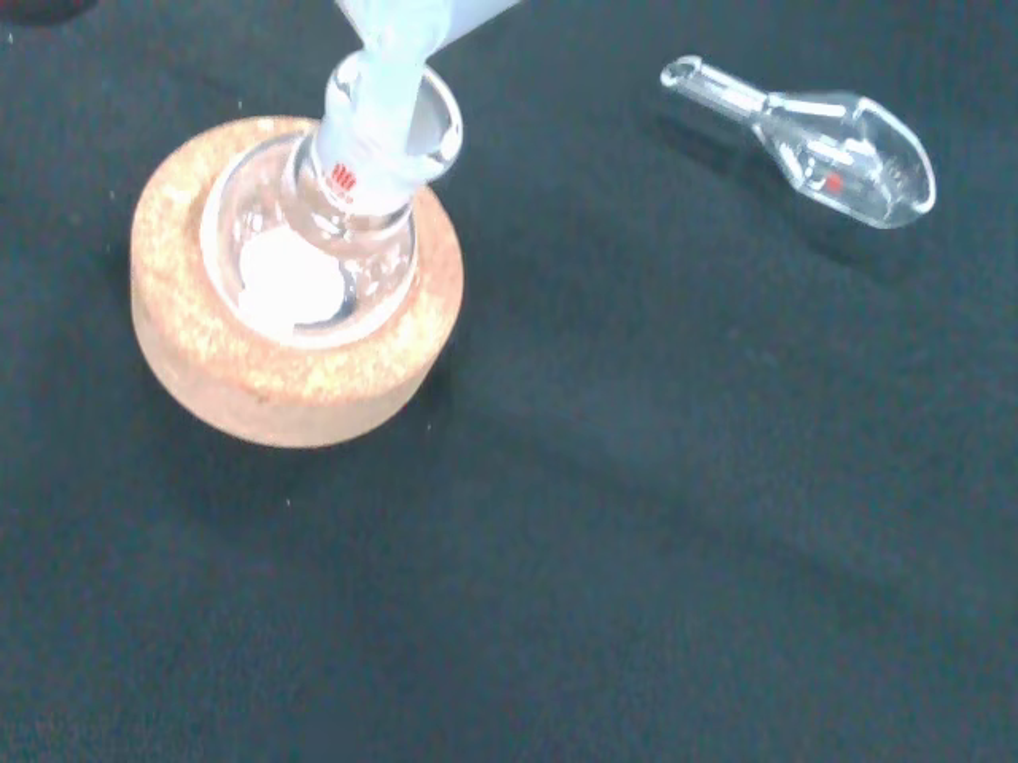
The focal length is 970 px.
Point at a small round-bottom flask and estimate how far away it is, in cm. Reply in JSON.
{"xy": [309, 239], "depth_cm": 21.9}
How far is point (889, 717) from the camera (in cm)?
27.4
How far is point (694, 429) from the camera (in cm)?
29.0
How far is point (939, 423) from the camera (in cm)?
32.6
